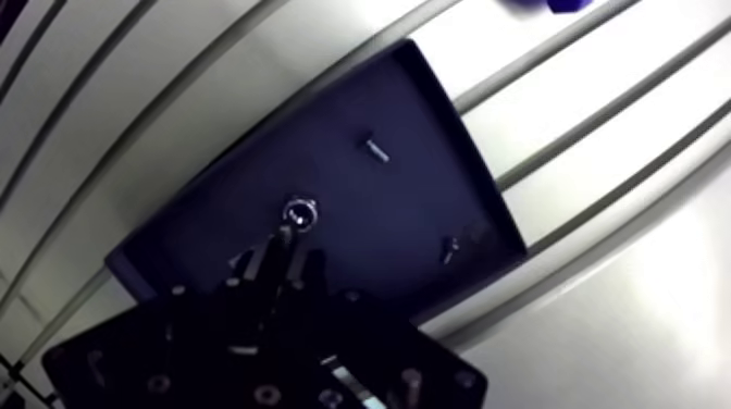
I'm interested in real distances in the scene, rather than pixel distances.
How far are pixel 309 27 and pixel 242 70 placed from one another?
0.135 ft

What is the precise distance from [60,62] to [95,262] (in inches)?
5.48

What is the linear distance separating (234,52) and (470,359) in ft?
0.769

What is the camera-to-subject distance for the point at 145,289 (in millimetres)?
223

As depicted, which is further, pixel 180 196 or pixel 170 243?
pixel 170 243

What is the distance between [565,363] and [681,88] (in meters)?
0.205

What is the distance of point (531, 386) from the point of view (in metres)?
0.272

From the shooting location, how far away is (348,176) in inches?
8.49

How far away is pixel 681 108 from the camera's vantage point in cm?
19.8

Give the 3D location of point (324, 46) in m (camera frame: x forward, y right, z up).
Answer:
(0.195, -0.018, 0.084)

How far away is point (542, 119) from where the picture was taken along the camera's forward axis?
0.677 ft

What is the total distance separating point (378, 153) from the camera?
0.204m

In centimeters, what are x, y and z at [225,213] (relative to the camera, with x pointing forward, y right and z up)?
(22.6, -7.6, 0.1)

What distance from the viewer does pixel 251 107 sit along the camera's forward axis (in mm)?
208

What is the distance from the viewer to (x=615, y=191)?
226 mm

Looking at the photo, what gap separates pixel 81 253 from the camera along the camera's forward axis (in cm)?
24.7

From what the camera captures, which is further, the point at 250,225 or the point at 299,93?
the point at 250,225

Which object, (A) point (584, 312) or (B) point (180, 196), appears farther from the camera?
(A) point (584, 312)

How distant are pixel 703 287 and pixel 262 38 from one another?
1.138 ft

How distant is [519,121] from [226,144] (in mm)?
158

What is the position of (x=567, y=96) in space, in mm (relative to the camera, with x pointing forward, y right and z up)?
(200, 112, 65)
